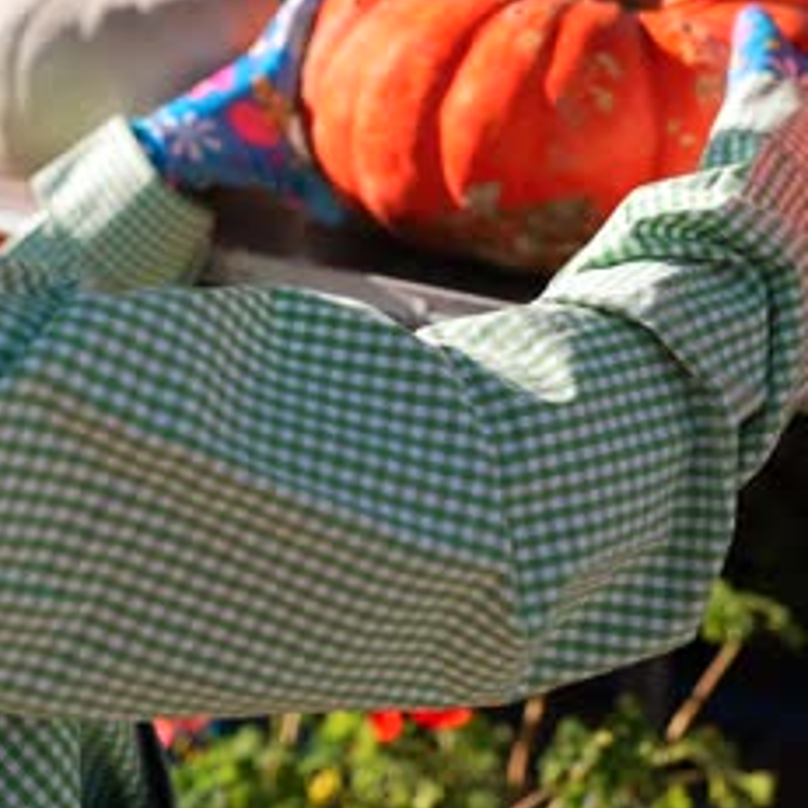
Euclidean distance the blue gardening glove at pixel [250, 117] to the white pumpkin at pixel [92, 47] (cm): 21
